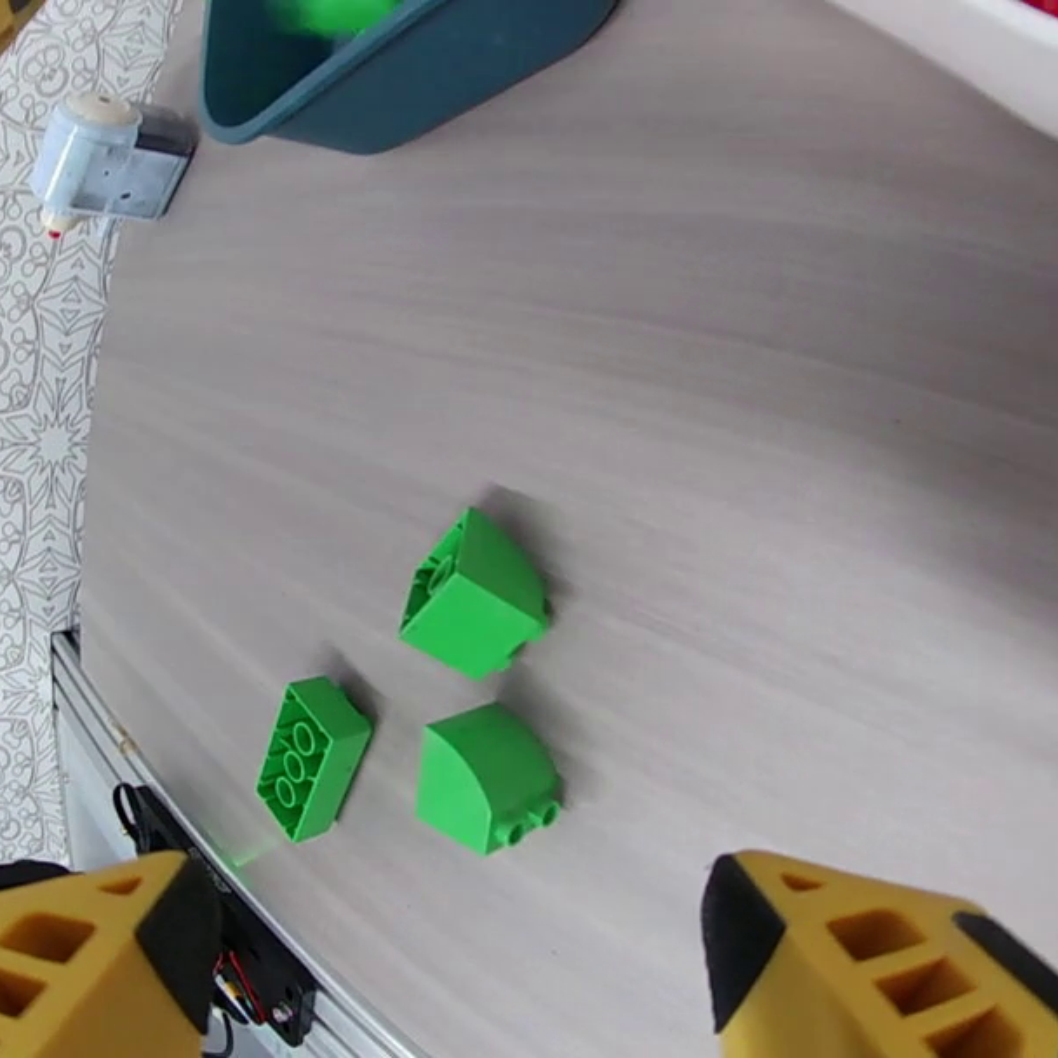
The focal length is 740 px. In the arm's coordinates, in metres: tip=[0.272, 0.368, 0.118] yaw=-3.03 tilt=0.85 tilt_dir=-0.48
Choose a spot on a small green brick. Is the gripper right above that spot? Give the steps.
Small green brick: pixel (474, 608)
Where the gripper would land: (771, 720)
Gap right in the picture ≈ -0.076 m
Gap up in the picture ≈ 0.026 m
Picture right, in the arm's axes = (cos(yaw), sin(yaw)) = (cos(-3.03), sin(-3.03)) = (-0.994, -0.111)
Picture up, in the arm's axes = (-sin(yaw), cos(yaw)) = (0.111, -0.994)
Move = gap right · picture right + gap up · picture up = -0.076 · (-0.994, -0.111) + 0.026 · (0.111, -0.994) = (0.078, -0.017) m
New position = tip + move = (0.272, 0.368) + (0.078, -0.017) = (0.350, 0.351) m
Length of the move = √(0.078² + (-0.017)²) = 0.080 m
Lined up (within 0.02 m)? 0.080 ≥ 0.02, so no
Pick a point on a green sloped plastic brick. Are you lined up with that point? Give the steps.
Green sloped plastic brick: pixel (319, 736)
Where the gripper would land: (771, 720)
Gap right in the picture ≈ -0.159 m
Gap up in the picture ≈ -0.031 m
Picture right, in the arm's axes = (cos(yaw), sin(yaw)) = (cos(-3.03), sin(-3.03)) = (-0.994, -0.111)
Picture up, in the arm's axes = (-sin(yaw), cos(yaw)) = (0.111, -0.994)
Move = gap right · picture right + gap up · picture up = -0.159 · (-0.994, -0.111) + (-0.031) · (0.111, -0.994) = (0.155, 0.048) m
New position = tip + move = (0.272, 0.368) + (0.155, 0.048) = (0.427, 0.416) m
Length of the move = √(0.155² + 0.048²) = 0.162 m
Lined up (within 0.02 m)? 0.162 ≥ 0.02, so no
